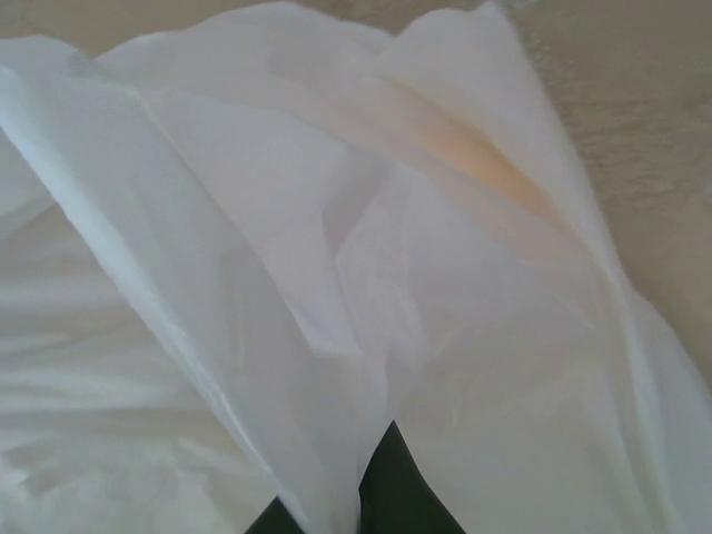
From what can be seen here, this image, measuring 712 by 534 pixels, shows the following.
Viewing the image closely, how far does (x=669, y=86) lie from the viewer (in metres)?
0.242

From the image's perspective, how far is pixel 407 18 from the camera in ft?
1.043

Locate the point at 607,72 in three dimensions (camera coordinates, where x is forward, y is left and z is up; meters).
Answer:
(0.257, -0.150, 0.113)

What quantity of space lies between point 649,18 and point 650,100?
4.9 centimetres

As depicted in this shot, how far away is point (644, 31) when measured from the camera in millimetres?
250

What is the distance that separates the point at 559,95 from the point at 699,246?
0.383 ft

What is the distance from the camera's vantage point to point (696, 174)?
23.2 cm

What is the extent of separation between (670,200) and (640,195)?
0.047ft

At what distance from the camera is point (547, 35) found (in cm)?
27.4

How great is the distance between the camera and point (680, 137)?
0.779 ft

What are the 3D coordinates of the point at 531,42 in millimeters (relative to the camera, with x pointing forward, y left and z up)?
(279, -114, 142)

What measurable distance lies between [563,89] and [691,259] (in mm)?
122

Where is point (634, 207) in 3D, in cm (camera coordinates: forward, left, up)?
(24.4, -15.8, 3.2)

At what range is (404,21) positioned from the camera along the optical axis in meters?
0.319

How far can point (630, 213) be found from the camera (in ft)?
0.802

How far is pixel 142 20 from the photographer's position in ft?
1.511
